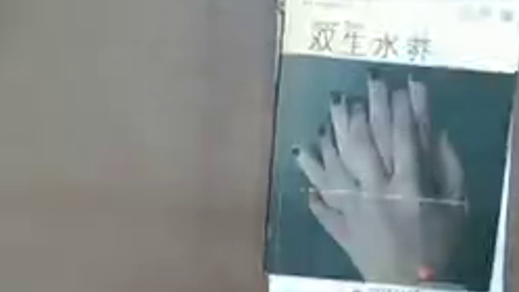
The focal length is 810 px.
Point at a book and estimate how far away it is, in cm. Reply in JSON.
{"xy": [397, 78], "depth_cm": 56.8}
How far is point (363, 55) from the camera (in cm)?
56.8
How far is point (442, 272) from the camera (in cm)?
58.7
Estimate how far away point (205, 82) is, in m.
0.623
